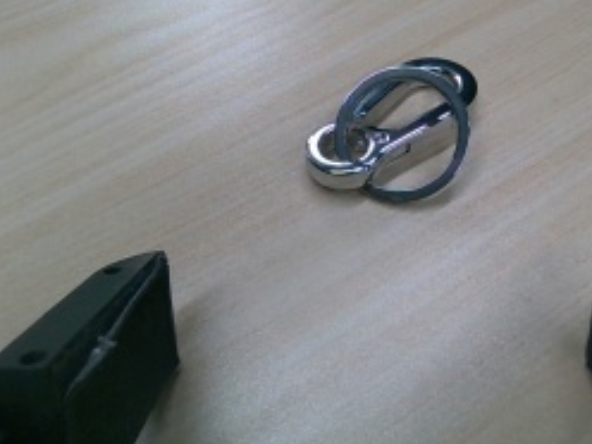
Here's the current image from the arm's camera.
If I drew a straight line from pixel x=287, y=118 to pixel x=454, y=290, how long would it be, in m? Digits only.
0.061
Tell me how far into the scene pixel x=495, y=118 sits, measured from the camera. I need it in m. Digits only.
0.132
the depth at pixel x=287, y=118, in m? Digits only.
0.136
